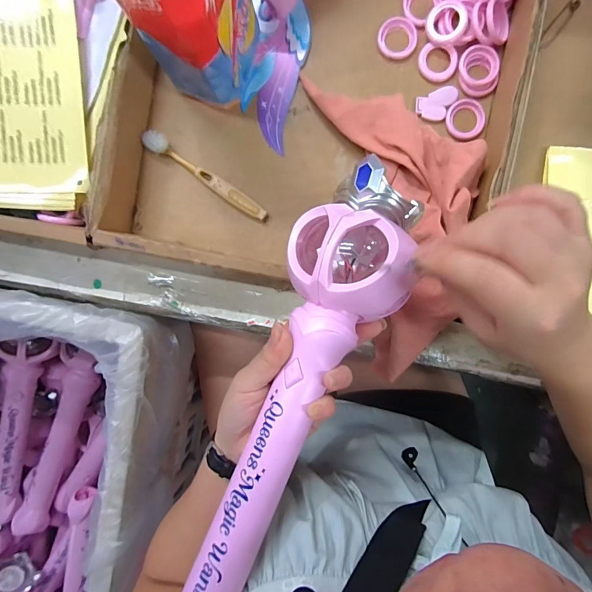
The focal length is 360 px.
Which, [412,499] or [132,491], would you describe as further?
[132,491]

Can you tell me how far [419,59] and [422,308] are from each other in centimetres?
24.7

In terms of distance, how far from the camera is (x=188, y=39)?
280mm

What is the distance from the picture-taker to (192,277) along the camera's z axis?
38.2cm

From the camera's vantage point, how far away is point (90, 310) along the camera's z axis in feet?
1.186

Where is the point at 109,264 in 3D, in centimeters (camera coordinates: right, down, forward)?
(-19.2, -3.0, 38.9)

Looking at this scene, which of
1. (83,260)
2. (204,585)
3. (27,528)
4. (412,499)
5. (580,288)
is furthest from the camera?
(27,528)

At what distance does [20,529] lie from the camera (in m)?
0.568

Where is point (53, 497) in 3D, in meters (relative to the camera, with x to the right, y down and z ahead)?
(-0.387, 0.327, 0.584)

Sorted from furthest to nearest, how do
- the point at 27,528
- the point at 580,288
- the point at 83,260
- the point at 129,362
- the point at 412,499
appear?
1. the point at 27,528
2. the point at 83,260
3. the point at 129,362
4. the point at 412,499
5. the point at 580,288

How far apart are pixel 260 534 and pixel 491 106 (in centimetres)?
42.7

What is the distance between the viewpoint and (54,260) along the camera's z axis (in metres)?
0.396

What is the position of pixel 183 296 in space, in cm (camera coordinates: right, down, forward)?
(-11.6, 0.3, 38.4)

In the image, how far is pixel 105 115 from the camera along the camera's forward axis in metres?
0.334

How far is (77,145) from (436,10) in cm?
35.5

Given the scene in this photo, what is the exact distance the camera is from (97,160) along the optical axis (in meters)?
0.336

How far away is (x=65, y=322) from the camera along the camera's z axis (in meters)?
0.355

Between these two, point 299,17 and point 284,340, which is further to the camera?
point 299,17

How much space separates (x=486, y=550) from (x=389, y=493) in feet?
0.410

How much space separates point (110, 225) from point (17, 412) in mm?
429

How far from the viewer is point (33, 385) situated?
59.1cm

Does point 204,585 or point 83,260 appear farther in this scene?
point 83,260

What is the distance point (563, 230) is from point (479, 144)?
6.52 inches
